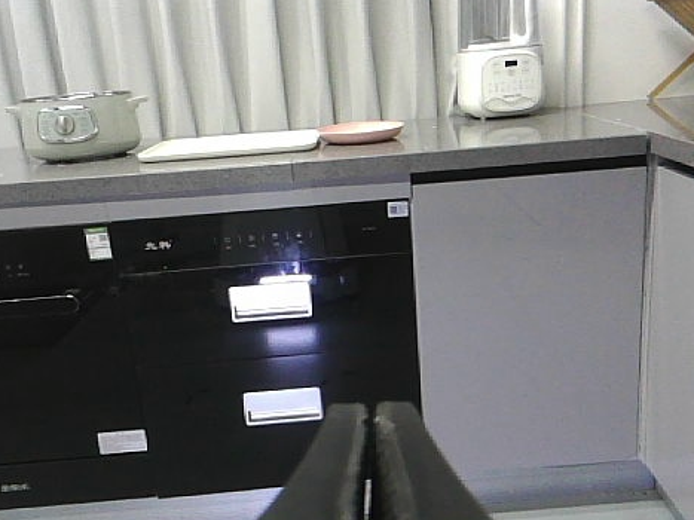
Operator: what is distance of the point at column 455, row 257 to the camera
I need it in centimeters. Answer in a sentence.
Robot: The point at column 455, row 257 appears at a camera distance of 147.2 cm.
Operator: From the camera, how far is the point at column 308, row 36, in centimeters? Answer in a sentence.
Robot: The point at column 308, row 36 lies at roughly 194.9 cm from the camera.
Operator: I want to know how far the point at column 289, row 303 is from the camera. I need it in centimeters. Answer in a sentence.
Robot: In this image, the depth of the point at column 289, row 303 is roughly 150.5 cm.
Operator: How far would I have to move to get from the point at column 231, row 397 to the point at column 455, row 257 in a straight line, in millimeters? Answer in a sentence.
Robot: The distance from the point at column 231, row 397 to the point at column 455, row 257 is 558 mm.
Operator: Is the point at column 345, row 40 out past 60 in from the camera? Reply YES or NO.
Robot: YES
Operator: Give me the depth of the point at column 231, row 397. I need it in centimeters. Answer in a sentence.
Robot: The z-distance from the camera to the point at column 231, row 397 is 156.7 cm.
